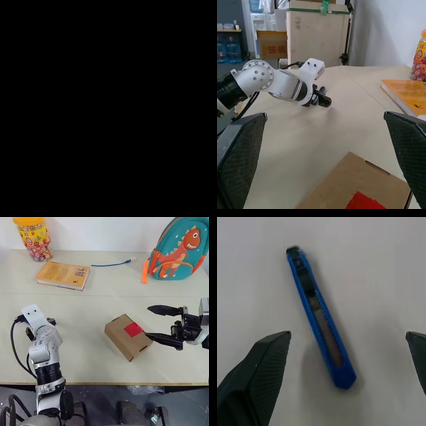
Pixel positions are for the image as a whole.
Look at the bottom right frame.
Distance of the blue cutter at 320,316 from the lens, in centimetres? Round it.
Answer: around 13 centimetres
